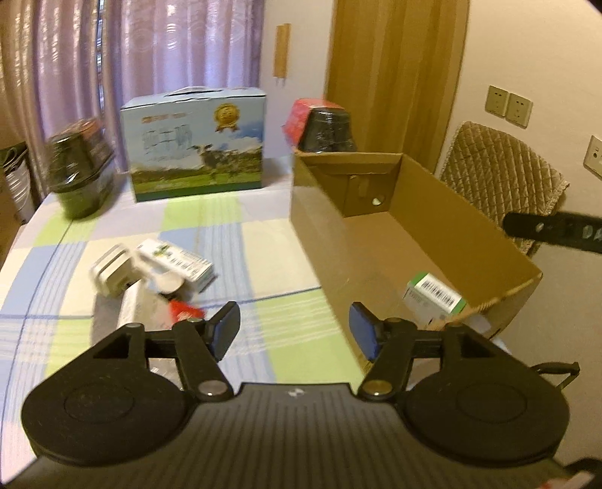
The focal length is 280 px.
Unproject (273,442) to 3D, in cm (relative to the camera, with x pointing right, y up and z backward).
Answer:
(-0.4, -3.9, -4.4)

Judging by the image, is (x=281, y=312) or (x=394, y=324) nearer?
(x=394, y=324)

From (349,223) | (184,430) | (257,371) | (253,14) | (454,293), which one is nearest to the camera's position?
(184,430)

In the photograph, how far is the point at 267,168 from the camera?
2.201 ft

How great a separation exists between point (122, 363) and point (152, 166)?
50.3cm

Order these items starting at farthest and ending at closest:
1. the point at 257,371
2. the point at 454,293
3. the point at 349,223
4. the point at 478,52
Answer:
the point at 478,52, the point at 349,223, the point at 257,371, the point at 454,293

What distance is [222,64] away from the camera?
1.154 metres

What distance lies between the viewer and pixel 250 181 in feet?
1.850

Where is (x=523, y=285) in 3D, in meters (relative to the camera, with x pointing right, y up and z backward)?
(0.235, -0.048, -0.215)

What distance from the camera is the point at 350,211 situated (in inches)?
20.31

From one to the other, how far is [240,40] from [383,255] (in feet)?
4.121

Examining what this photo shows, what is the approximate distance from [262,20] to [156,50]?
54.5 cm

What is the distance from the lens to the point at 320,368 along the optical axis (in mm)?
282

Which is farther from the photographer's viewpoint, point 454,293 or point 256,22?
point 256,22

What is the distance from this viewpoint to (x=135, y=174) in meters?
0.470

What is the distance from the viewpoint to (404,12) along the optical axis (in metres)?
0.552

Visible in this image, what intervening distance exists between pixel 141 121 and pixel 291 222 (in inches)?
13.08

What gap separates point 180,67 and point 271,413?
4.833 ft

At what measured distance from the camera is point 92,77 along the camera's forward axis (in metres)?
0.919

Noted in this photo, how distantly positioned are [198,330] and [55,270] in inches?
17.23

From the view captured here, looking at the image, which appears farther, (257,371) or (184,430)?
(257,371)

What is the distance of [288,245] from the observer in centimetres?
44.8

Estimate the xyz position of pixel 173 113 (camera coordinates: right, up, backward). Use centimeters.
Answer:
(-21.7, 22.2, -42.9)
